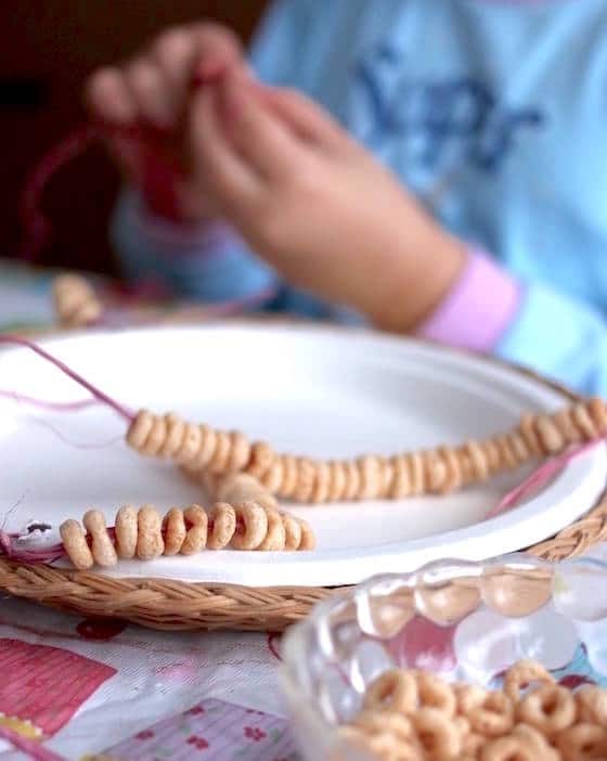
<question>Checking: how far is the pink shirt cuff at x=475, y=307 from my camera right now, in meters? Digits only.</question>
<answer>0.724</answer>
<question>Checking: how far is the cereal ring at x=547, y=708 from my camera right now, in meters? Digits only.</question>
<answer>0.423</answer>
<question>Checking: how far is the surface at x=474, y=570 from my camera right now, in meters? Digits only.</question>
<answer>0.436</answer>
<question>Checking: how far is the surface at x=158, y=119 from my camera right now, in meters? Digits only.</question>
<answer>0.755</answer>
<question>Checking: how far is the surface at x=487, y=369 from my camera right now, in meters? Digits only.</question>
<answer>0.596</answer>
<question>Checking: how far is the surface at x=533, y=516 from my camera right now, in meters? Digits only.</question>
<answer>0.486</answer>
